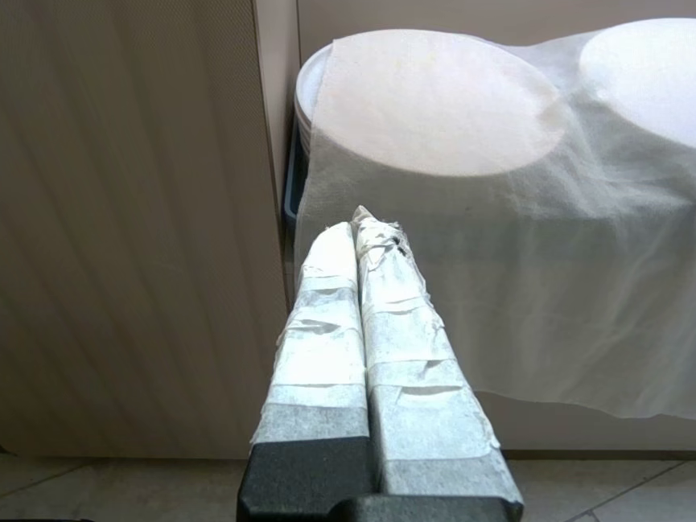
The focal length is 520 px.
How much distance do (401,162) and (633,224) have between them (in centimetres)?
19.3

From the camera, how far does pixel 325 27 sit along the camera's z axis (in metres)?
0.64

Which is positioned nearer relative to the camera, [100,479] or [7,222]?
[7,222]

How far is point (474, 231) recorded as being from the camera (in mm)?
414

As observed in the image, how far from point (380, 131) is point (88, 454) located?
0.60 meters

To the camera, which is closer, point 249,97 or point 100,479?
point 249,97

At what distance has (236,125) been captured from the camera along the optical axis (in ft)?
1.07

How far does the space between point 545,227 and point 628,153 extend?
0.346 feet

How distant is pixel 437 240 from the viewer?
42.0 cm

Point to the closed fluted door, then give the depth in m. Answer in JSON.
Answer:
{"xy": [38, 214], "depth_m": 0.375}

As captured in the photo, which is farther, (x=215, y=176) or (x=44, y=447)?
(x=44, y=447)

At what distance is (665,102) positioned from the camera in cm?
46.2

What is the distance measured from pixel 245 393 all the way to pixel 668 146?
461mm

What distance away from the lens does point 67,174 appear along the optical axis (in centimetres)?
35.1

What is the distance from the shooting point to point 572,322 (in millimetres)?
488

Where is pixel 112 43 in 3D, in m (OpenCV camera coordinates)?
(-0.136, -0.125, 0.287)

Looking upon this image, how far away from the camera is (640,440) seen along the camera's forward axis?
26.96 inches

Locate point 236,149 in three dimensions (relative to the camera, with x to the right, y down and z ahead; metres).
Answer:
(-0.074, -0.074, 0.338)
